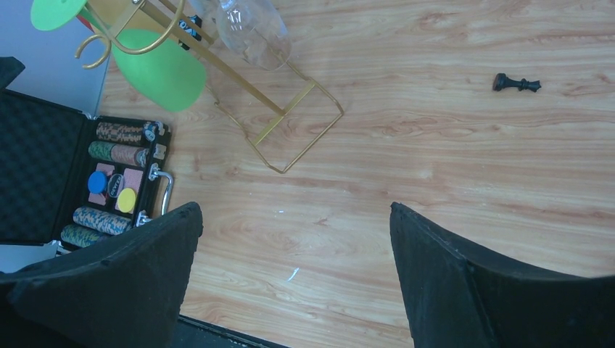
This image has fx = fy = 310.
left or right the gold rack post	left
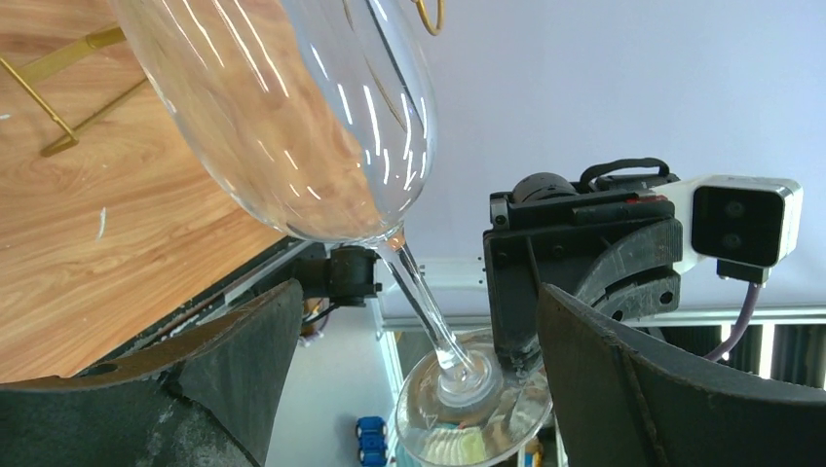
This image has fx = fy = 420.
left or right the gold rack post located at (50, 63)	left
